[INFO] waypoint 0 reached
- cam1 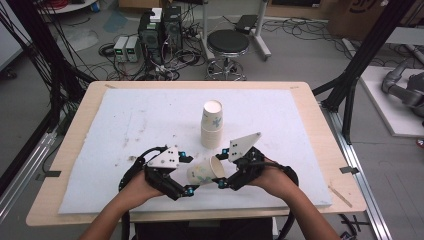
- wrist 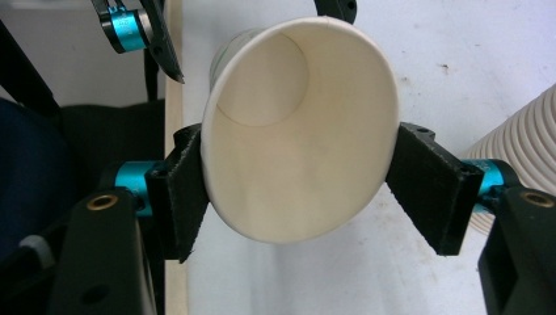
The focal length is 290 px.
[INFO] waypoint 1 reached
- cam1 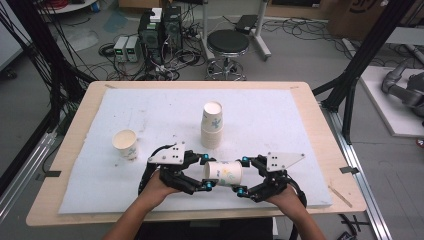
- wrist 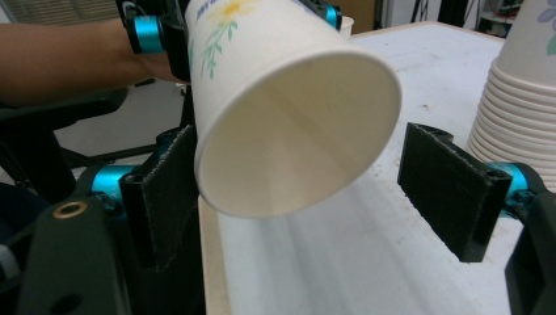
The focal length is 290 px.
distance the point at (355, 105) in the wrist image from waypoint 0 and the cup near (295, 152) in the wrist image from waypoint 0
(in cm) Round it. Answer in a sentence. The segment joining the point at (355, 105) in the wrist image from waypoint 0 and the cup near (295, 152) in the wrist image from waypoint 0 has a length of 4 centimeters.
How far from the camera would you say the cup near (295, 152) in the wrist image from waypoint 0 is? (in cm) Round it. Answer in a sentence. Looking through the camera, the cup near (295, 152) in the wrist image from waypoint 0 is about 14 centimeters away.
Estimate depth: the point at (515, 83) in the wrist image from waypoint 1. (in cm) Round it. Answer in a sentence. The point at (515, 83) in the wrist image from waypoint 1 has a depth from the camera of 17 centimeters.
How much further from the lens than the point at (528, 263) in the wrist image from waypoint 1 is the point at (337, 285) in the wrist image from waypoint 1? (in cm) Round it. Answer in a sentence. The depth of the point at (337, 285) in the wrist image from waypoint 1 exceeds that of the point at (528, 263) in the wrist image from waypoint 1 by 12 centimeters.
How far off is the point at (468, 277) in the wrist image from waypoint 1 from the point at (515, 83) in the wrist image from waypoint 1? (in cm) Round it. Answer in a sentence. The vector from the point at (515, 83) in the wrist image from waypoint 1 to the point at (468, 277) in the wrist image from waypoint 1 has a length of 12 centimeters.
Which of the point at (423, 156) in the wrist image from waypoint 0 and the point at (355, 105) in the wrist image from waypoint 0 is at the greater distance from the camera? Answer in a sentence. Comparing the point at (423, 156) in the wrist image from waypoint 0 with the point at (355, 105) in the wrist image from waypoint 0, the object at greater depth is the point at (355, 105) in the wrist image from waypoint 0.
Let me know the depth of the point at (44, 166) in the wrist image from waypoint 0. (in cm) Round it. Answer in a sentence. By my estimate, the point at (44, 166) in the wrist image from waypoint 0 is 26 centimeters from the camera.
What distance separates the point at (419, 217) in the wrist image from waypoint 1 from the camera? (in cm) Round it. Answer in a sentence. The z-distance from the camera to the point at (419, 217) in the wrist image from waypoint 1 is 21 centimeters.
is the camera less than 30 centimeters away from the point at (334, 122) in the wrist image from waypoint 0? yes
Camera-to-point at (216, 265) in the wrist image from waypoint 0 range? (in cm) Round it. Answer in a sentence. The photo places the point at (216, 265) in the wrist image from waypoint 0 at a depth of 19 centimeters.
